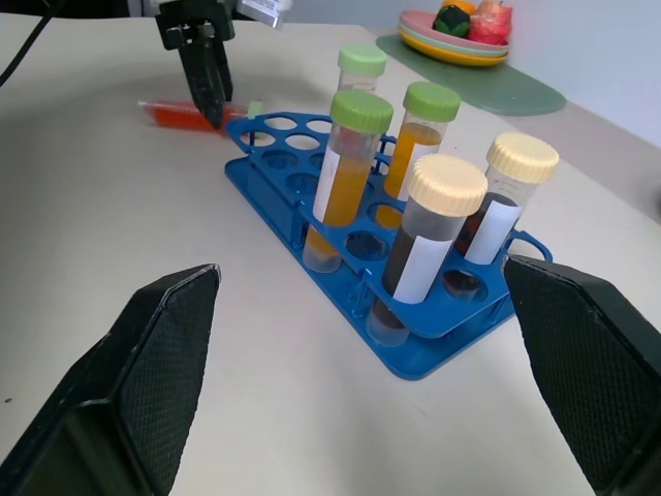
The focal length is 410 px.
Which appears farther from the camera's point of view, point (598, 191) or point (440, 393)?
point (598, 191)

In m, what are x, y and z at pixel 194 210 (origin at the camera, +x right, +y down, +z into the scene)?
(-0.100, -0.032, 0.313)

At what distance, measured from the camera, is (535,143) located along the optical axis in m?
0.218

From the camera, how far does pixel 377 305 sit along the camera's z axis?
0.237 meters

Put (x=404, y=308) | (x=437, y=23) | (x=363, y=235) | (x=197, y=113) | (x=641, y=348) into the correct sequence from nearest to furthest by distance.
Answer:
(x=641, y=348) < (x=404, y=308) < (x=363, y=235) < (x=197, y=113) < (x=437, y=23)

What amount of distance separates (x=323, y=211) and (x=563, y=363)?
0.188 meters

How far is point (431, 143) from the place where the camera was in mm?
259

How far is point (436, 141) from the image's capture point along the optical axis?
0.259m

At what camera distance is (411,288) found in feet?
0.693

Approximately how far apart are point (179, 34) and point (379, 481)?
34.3 centimetres

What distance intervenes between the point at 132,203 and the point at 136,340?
0.277 m

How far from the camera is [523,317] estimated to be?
0.303ft

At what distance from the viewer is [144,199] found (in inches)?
12.31

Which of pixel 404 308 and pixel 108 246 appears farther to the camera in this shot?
pixel 108 246

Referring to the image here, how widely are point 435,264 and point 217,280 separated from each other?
0.128 m

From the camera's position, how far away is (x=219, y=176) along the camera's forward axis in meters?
0.349

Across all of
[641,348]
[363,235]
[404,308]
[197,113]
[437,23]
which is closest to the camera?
[641,348]

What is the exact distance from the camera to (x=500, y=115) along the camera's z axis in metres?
0.556

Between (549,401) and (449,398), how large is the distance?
16.0cm

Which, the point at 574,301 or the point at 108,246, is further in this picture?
the point at 108,246

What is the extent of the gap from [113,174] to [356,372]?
0.252 meters

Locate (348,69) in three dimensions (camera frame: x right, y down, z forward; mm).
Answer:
(17, -128, 284)

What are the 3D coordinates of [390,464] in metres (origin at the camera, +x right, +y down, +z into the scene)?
(0.032, 0.104, 0.198)
